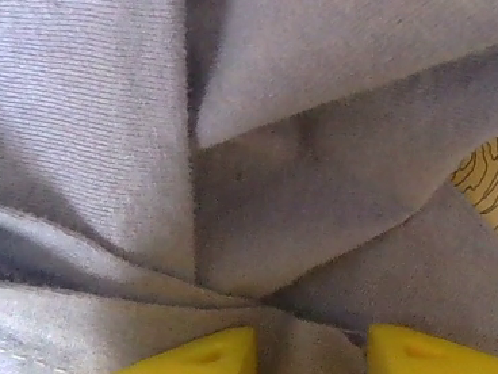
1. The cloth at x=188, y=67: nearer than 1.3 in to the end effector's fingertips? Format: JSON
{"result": false}
